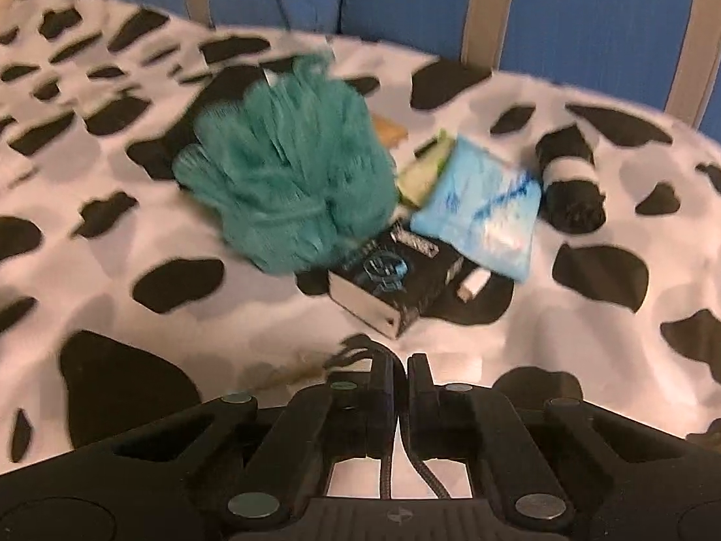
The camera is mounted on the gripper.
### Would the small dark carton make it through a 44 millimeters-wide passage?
No

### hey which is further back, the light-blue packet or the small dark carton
light-blue packet

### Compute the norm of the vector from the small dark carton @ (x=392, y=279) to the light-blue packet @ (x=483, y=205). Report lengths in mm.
90

